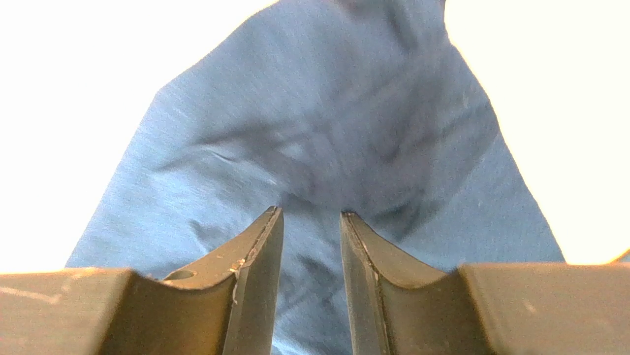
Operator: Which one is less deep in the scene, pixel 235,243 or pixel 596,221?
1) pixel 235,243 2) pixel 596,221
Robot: 1)
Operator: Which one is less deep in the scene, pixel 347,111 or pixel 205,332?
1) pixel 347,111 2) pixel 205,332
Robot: 2)
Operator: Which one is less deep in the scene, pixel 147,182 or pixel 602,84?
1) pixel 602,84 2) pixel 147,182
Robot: 1)
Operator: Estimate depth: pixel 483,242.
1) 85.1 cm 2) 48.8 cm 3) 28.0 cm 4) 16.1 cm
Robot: 4)
